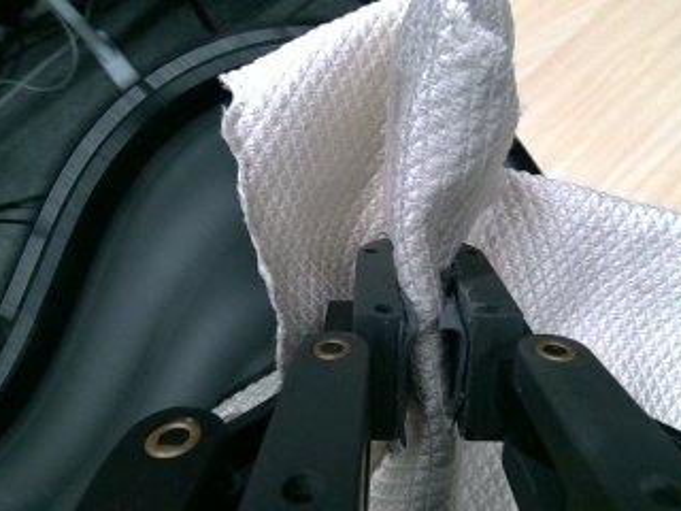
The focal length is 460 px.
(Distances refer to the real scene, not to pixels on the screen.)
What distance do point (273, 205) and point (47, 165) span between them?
4.993 ft

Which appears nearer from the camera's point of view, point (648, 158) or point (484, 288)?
point (484, 288)

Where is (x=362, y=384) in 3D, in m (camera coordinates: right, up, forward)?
(0.003, -0.018, 0.064)

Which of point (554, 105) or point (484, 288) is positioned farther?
point (554, 105)

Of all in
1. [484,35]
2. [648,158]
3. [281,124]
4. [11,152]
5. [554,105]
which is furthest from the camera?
[11,152]

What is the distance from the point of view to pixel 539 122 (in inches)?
13.20

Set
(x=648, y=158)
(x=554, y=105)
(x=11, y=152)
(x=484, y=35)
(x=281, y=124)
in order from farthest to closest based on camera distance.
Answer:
(x=11, y=152) > (x=554, y=105) > (x=648, y=158) > (x=281, y=124) > (x=484, y=35)

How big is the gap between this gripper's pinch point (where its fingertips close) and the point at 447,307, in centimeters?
2.1

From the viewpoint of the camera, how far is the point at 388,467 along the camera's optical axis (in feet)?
0.305

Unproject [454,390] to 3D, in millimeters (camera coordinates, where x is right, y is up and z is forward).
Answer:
(21, -25, 85)

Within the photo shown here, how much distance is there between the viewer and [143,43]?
1468 millimetres

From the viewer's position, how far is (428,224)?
3.58 inches

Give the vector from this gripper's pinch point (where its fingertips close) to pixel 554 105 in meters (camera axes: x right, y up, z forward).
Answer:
(0.144, 0.121, 0.225)

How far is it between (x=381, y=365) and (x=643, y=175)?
1.004 ft

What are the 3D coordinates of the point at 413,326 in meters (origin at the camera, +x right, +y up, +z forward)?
(0.015, -0.014, 0.090)

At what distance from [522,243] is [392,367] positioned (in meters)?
0.062

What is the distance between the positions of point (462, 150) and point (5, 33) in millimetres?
2077

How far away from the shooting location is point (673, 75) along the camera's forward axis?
321 mm

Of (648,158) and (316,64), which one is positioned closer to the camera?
(316,64)

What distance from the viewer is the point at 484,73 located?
0.081m

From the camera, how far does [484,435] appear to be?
0.081 metres

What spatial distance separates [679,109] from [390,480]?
35.2cm

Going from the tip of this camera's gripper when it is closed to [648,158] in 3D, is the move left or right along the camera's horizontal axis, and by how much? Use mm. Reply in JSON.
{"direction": "right", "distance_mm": 195}

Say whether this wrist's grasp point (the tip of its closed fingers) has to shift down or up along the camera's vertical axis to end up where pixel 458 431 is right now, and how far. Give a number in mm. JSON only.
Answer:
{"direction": "down", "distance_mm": 26}

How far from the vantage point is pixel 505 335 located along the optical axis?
7.6cm

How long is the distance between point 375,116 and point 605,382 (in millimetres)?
81

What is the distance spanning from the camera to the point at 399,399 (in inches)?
3.22
